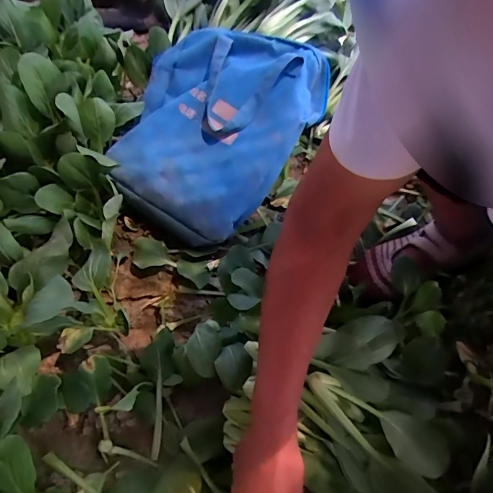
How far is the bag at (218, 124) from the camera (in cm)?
60.4
